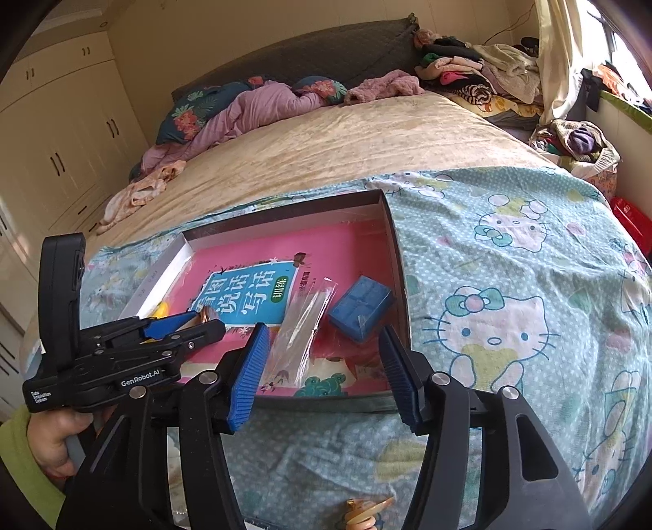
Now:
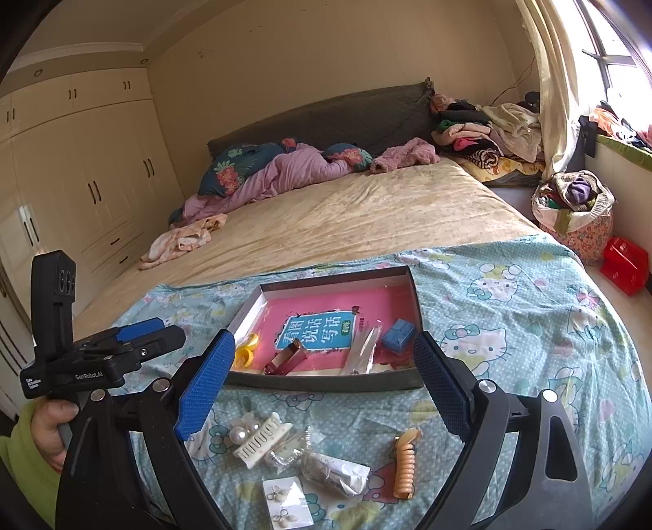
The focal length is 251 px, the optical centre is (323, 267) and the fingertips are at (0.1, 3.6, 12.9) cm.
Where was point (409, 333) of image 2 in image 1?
[380, 304]
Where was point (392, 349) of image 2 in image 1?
[347, 334]
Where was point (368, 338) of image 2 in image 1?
[308, 311]
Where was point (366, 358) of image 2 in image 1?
[300, 350]
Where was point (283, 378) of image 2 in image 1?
[176, 373]
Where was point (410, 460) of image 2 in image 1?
out of view
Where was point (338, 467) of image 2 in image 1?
out of view
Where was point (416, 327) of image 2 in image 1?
[393, 293]
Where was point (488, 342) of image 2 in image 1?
[519, 323]
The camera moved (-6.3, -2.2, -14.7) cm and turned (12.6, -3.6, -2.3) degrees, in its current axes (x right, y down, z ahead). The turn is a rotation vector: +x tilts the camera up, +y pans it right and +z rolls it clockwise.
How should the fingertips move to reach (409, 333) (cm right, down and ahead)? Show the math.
In image 1: (380, 304)
Lens distortion: too large to triangulate
Estimated depth ≈ 30.1 cm
Right of the camera ≈ 11.0 cm
Down from the camera ≈ 8.4 cm
Offset = (right, down, depth) − fingertips = (11.0, 8.4, 30.1) − (0.1, 3.6, 12.9) = (10.9, 4.8, 17.2) cm
Between the fingers? no
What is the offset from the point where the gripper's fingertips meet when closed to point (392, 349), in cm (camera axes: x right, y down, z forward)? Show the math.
In image 1: (347, 334)
Lens distortion: too large to triangulate
Estimated depth ≈ 30.1 cm
Right of the camera ≈ 8.8 cm
Down from the camera ≈ 10.5 cm
Offset = (right, down, depth) − fingertips = (8.8, 10.5, 30.1) − (0.1, 3.6, 12.9) = (8.7, 6.9, 17.2) cm
Between the fingers? no
